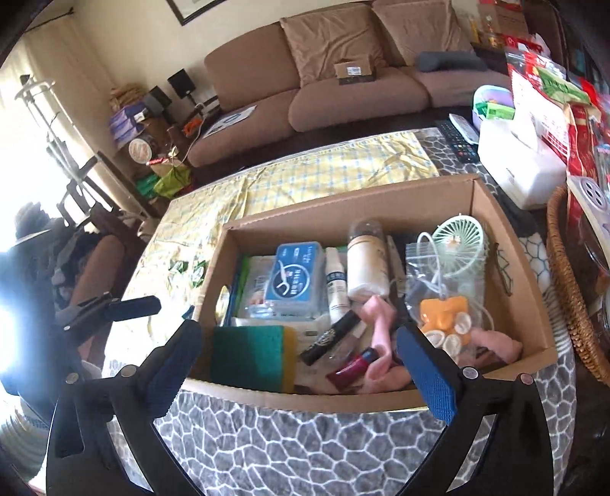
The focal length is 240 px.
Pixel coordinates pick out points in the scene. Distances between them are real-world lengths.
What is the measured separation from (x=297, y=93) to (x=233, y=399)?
128.6cm

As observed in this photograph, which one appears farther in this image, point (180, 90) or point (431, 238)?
point (180, 90)

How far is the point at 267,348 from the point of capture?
222 mm

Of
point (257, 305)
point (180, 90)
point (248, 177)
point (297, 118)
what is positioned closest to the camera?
point (257, 305)

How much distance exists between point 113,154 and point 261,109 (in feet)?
4.52

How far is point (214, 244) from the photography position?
458mm

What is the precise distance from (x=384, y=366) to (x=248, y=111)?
4.356ft

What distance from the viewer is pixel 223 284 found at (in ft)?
0.98

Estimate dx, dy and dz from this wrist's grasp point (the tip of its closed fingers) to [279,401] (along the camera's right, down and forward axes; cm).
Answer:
(-1.7, 8.0, 2.8)

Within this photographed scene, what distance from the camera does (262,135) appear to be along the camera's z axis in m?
0.98

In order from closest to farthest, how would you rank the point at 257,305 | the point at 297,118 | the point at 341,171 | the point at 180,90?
1. the point at 257,305
2. the point at 341,171
3. the point at 297,118
4. the point at 180,90

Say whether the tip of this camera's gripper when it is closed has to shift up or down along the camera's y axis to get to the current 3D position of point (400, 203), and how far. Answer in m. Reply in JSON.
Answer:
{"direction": "up", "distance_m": 0.096}

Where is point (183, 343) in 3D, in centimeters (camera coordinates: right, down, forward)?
(-4.8, 3.8, 8.4)

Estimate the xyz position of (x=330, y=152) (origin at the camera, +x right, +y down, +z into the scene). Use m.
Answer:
(0.073, -0.238, 0.518)

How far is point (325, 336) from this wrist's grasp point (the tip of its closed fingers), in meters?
0.10

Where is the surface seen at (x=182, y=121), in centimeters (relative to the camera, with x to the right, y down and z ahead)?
(-67.4, -75.9, 107.6)

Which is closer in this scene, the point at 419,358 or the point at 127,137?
the point at 419,358

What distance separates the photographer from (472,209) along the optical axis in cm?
24.4

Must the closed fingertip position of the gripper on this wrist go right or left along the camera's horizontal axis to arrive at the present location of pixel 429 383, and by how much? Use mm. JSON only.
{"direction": "right", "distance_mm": 48}

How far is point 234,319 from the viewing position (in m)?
0.29

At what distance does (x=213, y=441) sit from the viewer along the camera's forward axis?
22.3 cm

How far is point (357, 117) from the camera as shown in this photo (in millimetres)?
844

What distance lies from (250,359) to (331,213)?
0.642ft

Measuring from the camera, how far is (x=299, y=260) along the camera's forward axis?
0.28 m

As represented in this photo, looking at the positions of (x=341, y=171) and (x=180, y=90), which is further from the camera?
(x=180, y=90)

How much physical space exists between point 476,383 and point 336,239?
0.27 meters

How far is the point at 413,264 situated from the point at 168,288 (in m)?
0.45
